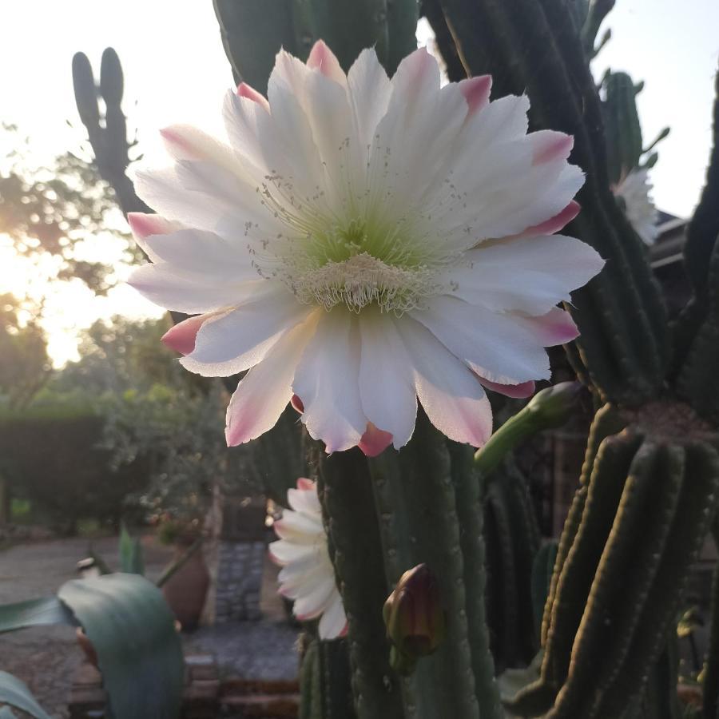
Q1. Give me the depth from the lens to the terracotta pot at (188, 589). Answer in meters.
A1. 4.88 m.

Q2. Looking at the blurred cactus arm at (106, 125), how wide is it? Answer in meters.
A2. 0.07 m.

